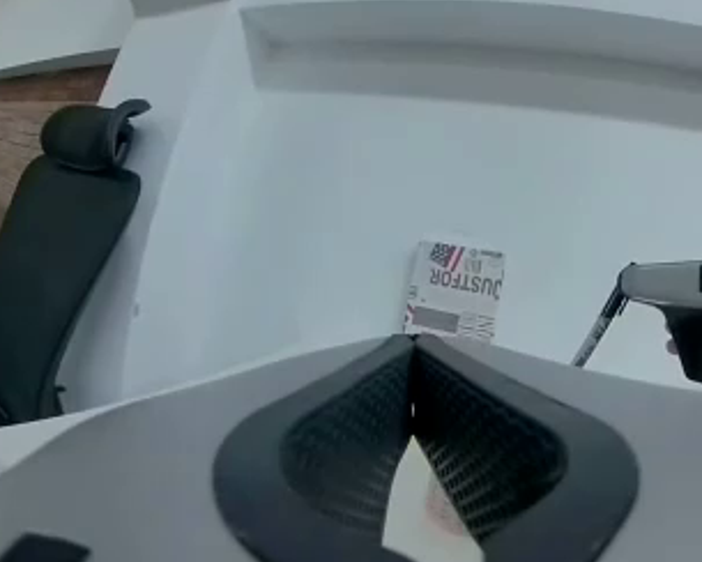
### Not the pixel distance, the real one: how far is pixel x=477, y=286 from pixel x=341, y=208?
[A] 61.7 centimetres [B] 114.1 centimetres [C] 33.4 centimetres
C

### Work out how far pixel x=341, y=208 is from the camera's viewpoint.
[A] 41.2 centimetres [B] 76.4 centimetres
B

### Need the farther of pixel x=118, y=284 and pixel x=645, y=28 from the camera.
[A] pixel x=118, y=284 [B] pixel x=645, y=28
A

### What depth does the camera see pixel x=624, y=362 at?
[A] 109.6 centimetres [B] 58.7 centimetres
B

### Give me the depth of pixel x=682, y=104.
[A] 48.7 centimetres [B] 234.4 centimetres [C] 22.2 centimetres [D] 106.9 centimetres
A

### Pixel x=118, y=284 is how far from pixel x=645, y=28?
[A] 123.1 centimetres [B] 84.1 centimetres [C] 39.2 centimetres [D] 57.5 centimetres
A

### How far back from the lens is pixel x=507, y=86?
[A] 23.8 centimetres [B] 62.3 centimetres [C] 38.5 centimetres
B

